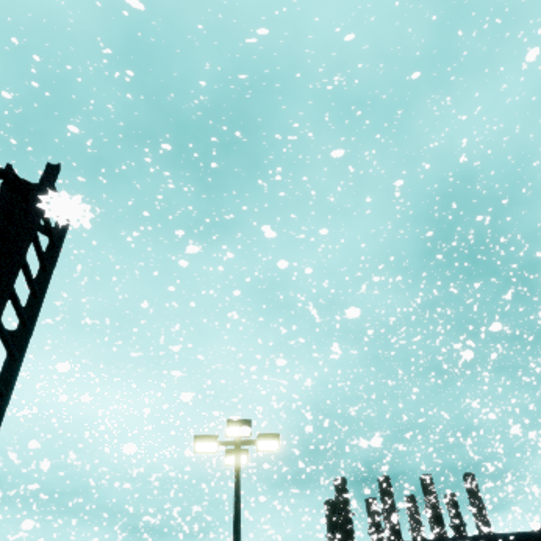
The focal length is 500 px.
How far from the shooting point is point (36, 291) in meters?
6.71

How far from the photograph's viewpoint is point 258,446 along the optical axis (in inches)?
578

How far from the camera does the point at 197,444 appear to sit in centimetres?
1441

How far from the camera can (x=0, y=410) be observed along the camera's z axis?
560 centimetres

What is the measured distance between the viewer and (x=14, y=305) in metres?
6.15

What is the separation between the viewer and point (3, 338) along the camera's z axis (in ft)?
19.0

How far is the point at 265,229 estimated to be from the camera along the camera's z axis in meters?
5.20
